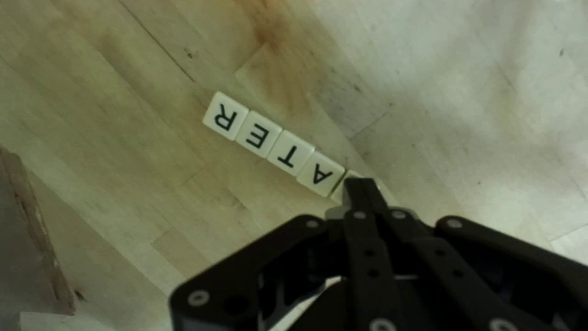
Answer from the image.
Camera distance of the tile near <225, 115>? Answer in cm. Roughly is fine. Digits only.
17

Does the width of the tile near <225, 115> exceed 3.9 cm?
No.

